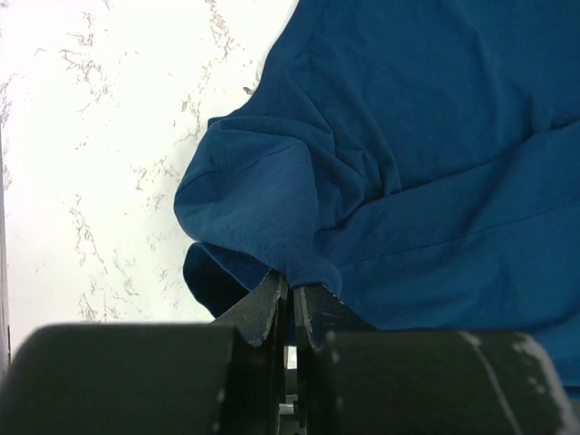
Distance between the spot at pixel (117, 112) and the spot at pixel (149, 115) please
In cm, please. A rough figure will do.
4

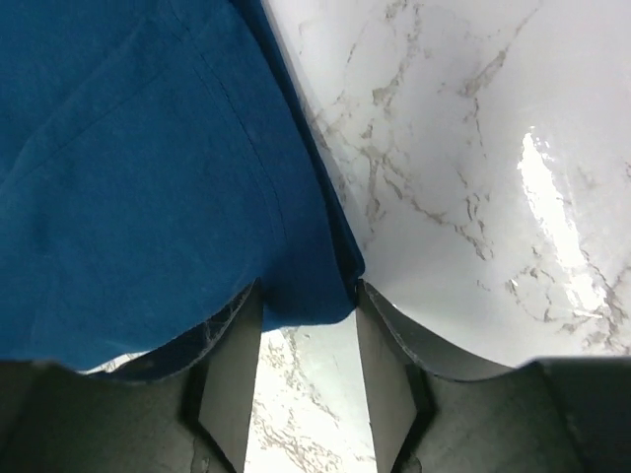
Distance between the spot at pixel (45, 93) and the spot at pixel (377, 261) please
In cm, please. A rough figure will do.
16

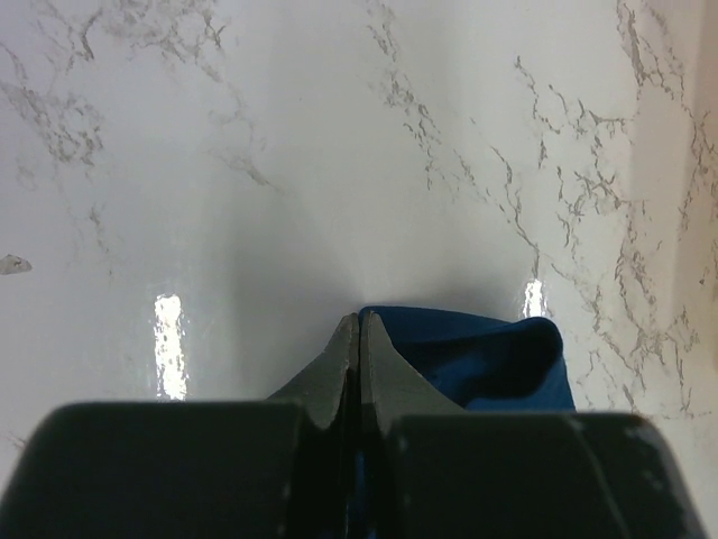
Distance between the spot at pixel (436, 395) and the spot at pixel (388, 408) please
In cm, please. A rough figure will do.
1

